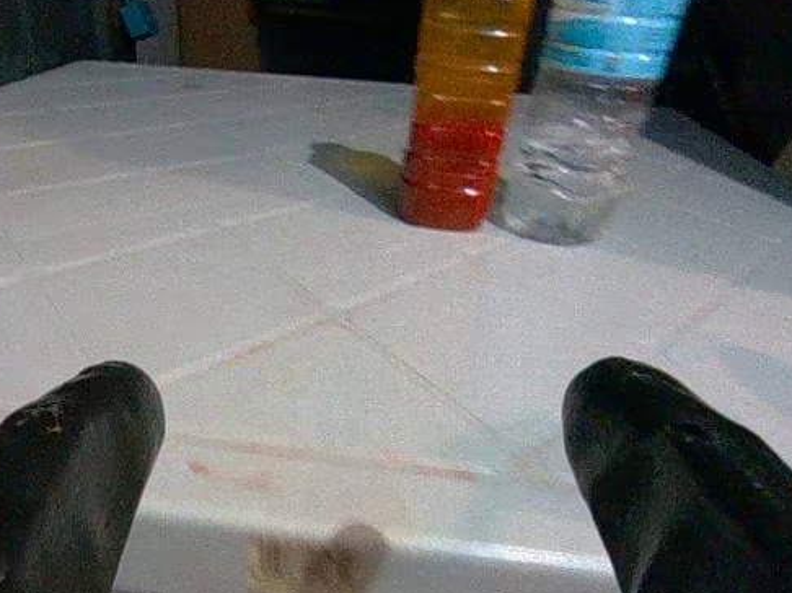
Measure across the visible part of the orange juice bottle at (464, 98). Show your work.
True size ≈ 4.9 cm
Opposite edges: (417, 89), (510, 107)
Size in the image = sqrt((510 - 417)^2 + (107 - 89)^2) = 95 px
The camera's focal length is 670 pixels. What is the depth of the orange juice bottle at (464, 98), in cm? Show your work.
Depth = focal length * true size / size in the image = 670 * 4.9 / 95 = 34.6 cm
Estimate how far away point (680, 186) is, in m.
0.47
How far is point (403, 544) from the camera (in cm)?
17.7
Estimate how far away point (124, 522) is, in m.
0.09
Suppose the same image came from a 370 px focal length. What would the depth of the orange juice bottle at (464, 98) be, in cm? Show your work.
Depth = focal length * true size / size in the image = 370 * 4.9 / 95 = 19.1 cm
